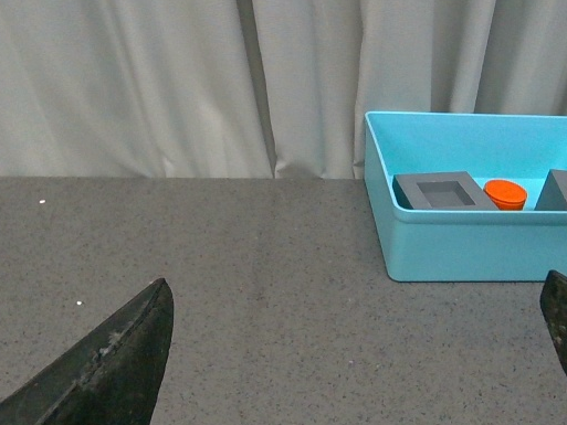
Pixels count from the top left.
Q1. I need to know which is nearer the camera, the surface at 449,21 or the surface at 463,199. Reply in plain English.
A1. That's the surface at 463,199.

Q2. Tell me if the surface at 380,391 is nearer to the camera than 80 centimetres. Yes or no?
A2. Yes.

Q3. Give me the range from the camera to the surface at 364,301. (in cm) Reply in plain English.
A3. Approximately 45.4 centimetres.

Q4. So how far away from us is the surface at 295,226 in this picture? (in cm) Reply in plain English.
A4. Around 56.5 centimetres.

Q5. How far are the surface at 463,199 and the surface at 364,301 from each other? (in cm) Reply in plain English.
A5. My estimate is 15.9 centimetres.

